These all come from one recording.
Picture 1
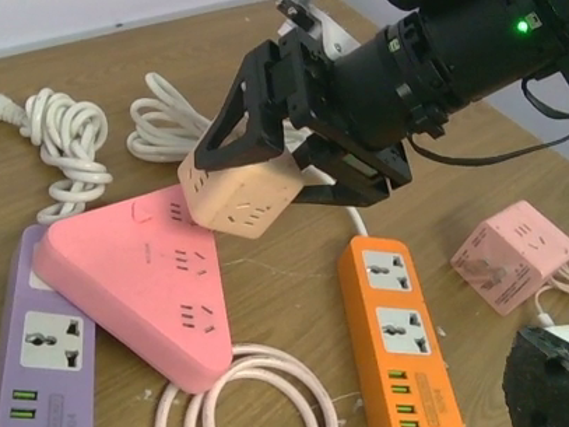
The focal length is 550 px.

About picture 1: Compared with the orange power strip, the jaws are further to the left in the image.
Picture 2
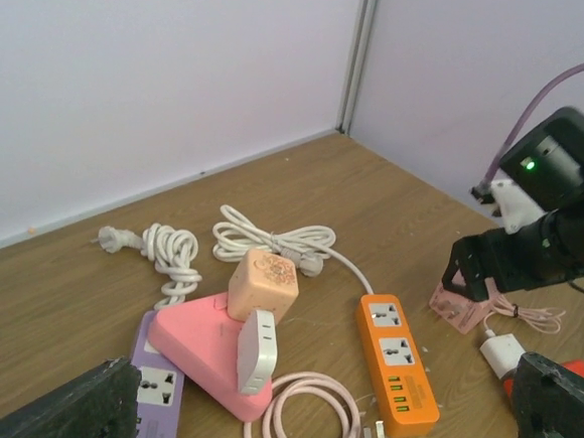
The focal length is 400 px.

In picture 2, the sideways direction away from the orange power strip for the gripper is left.
